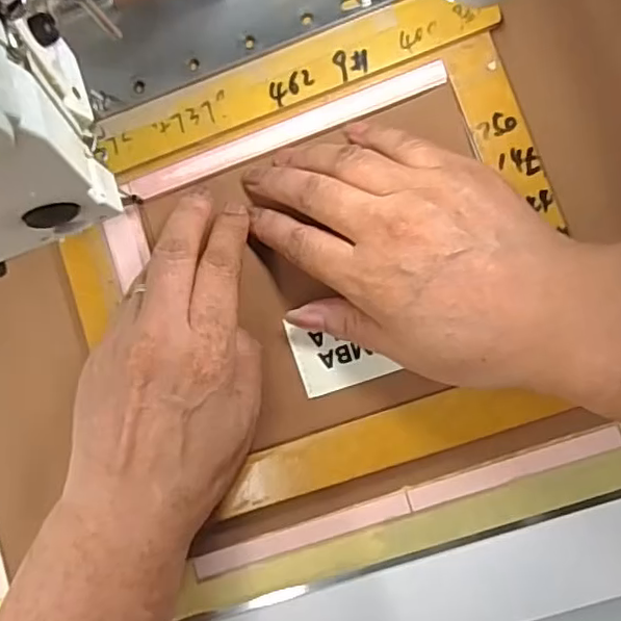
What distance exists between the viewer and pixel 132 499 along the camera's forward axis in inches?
9.99

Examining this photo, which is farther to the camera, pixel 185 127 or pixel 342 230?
pixel 185 127

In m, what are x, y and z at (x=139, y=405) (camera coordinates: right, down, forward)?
(-0.070, 0.039, 0.254)

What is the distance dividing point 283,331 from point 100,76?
0.155 meters

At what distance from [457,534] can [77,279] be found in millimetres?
224

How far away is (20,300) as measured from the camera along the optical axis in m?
0.330

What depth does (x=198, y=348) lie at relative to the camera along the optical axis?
25.7 cm

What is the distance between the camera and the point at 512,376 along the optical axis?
0.779ft

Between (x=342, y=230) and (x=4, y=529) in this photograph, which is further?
(x=4, y=529)

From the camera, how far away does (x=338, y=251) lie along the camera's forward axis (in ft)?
0.859

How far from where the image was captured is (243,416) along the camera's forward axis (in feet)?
0.913

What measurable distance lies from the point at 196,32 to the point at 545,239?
0.197 meters

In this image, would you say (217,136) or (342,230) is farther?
(217,136)

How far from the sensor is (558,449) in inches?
11.04

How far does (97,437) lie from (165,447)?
31 millimetres

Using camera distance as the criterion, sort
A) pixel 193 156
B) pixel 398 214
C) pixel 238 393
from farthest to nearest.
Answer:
pixel 193 156 → pixel 238 393 → pixel 398 214

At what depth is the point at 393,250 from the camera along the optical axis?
0.803 feet

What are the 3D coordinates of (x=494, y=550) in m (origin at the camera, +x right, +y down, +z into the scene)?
(0.086, 0.112, 0.285)

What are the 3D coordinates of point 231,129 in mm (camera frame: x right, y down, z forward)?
(-39, -90, 304)

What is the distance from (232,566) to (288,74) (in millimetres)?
242

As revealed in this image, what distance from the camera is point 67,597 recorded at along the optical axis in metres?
0.239

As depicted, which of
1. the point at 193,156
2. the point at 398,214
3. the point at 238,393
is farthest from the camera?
the point at 193,156

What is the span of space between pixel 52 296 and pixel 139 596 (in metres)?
0.159
